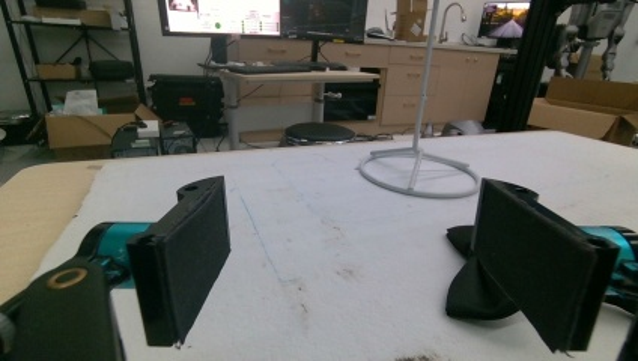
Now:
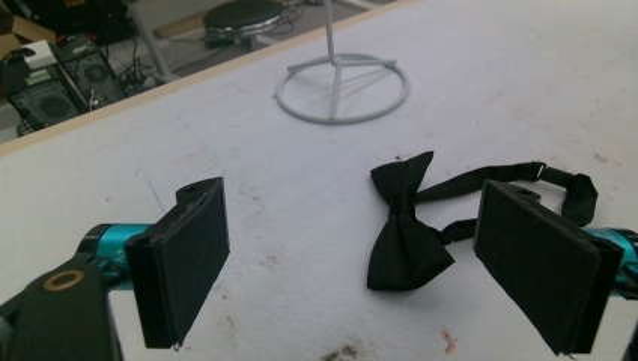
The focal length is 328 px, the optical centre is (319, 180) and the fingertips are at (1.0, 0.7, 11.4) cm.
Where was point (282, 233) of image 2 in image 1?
[359, 256]
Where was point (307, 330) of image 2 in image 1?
[381, 333]
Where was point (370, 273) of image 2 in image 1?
[449, 302]
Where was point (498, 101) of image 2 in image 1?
[571, 209]
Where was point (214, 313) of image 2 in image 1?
[289, 298]
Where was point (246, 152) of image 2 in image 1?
[329, 197]
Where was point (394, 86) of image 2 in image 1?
[467, 182]
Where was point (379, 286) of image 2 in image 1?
[459, 312]
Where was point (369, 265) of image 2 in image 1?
[447, 296]
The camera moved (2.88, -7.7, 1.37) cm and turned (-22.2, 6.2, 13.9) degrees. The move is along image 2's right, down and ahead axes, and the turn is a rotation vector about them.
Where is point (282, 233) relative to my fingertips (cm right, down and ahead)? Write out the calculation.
Same point in image 1: (359, 256)
Lens distortion: small
With the camera's turn undone = (359, 256) rotated by (22.2, -6.2, -13.9) degrees = (324, 121)
Disparity in y = 121 - 233 = -112 px
Pixels from centre = 121 - 180 = -59 px
Depth = (focal length · move down - pixels from centre · move ahead) / disparity = (328 · (-7.7) - (-59) · 1.37) / (-112) = (-2525.6 - (-80.83)) / (-112) = -2444.77 / (-112) = 21.8 cm
Right of the camera = (x - centre x) · depth / focal length = (282 - 319) · 21.8 / 328 = -2.5 cm
Down from the camera = (y - centre y) · depth / focal length = (233 - 180) · 21.8 / 328 = 3.5 cm
Offset = (right, down, depth) - fingertips = (-2.5, 3.5, 21.8) - (1.0, 0.7, 11.4) = (-3.5, 2.8, 10.4) cm
Between the fingers? no
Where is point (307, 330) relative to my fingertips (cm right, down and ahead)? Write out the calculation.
Same point in image 1: (381, 333)
Lens distortion: small
With the camera's turn undone = (381, 333) rotated by (22.2, -6.2, -13.9) degrees = (358, 183)
Disparity in y = 183 - 330 = -147 px
Pixels from centre = 183 - 180 = 3 px
Depth = (focal length · move down - pixels from centre · move ahead) / disparity = (328 · (-7.7) - 3 · 1.37) / (-147) = (-2525.6 - 4.11) / (-147) = -2529.71 / (-147) = 17.2 cm
Right of the camera = (x - centre x) · depth / focal length = (307 - 319) · 17.2 / 328 = -0.6 cm
Down from the camera = (y - centre y) · depth / focal length = (330 - 180) · 17.2 / 328 = 7.9 cm
Offset = (right, down, depth) - fingertips = (-0.6, 7.9, 17.2) - (1.0, 0.7, 11.4) = (-1.6, 7.2, 5.8) cm
Between the fingers? no
